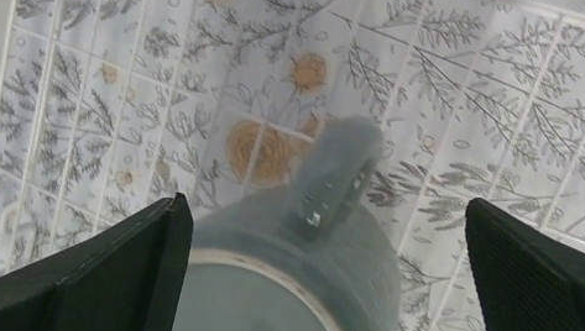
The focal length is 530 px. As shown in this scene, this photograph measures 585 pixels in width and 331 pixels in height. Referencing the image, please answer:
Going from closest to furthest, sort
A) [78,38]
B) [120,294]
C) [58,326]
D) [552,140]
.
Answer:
[58,326], [120,294], [552,140], [78,38]

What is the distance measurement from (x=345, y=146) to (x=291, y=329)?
0.063 m

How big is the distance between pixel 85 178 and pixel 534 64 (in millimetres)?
279

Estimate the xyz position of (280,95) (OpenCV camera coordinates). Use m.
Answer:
(-0.006, -0.039, 0.295)

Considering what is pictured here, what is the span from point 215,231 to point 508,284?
0.099 m

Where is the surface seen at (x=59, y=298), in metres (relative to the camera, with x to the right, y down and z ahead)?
(-0.035, 0.020, 0.084)

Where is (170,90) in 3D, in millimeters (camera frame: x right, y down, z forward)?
(-72, -45, 319)

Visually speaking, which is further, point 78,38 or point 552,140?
point 78,38

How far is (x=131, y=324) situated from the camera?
0.110 metres

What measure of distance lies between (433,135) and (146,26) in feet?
0.583

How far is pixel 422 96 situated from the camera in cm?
26.8

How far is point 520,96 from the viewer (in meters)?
0.251

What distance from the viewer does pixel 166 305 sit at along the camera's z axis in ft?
0.434

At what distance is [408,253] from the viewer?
28.9 centimetres

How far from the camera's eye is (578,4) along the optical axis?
0.233 m

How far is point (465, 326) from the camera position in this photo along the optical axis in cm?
28.7

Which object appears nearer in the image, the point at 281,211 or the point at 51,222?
the point at 281,211

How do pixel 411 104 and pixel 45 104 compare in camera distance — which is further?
pixel 45 104

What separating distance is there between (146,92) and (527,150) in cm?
21.9

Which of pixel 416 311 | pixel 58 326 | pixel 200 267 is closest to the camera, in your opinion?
pixel 58 326

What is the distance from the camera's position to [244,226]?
0.180 m

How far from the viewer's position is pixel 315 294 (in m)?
0.164

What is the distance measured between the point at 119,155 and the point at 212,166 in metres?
0.065
